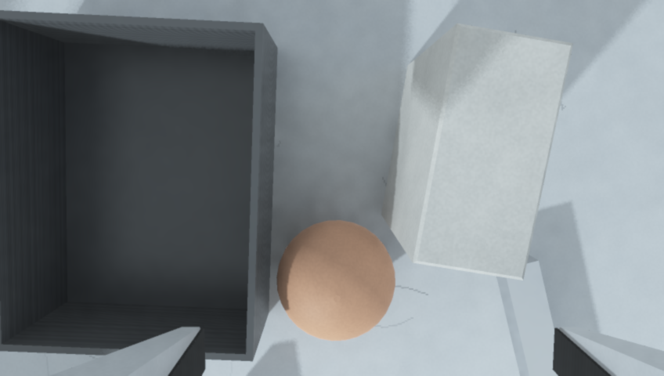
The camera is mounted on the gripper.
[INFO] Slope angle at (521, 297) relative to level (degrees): 0
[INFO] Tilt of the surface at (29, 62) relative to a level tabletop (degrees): 90
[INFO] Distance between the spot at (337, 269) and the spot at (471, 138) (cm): 6.0
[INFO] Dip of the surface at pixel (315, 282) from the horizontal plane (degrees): 23
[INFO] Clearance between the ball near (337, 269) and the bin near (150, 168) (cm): 0.5
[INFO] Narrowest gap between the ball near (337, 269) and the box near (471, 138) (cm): 0.6
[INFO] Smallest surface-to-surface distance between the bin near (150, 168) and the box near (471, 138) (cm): 4.1
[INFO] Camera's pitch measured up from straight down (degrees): 6
